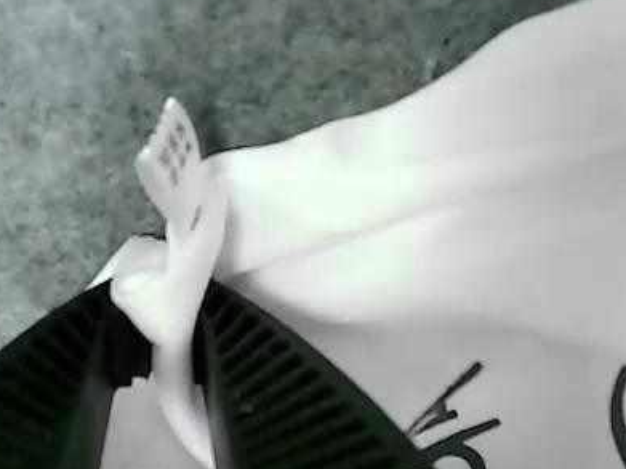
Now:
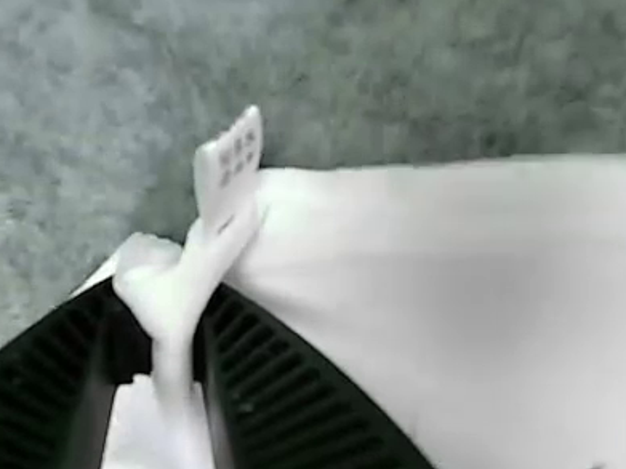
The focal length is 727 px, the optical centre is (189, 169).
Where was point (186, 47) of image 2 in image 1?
out of view
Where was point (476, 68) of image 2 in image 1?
out of view
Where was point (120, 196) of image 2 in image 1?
out of view
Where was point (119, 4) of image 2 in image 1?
out of view
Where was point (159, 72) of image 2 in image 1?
out of view
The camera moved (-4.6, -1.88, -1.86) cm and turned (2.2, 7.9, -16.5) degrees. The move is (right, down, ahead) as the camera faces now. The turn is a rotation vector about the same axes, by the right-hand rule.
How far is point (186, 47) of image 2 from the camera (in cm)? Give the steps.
In image 1: out of view, so can't triangulate
Depth by eye ≈ 11.5 cm
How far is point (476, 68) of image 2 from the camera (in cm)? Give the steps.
In image 1: out of view, so can't triangulate
Depth by eye ≈ 11.7 cm
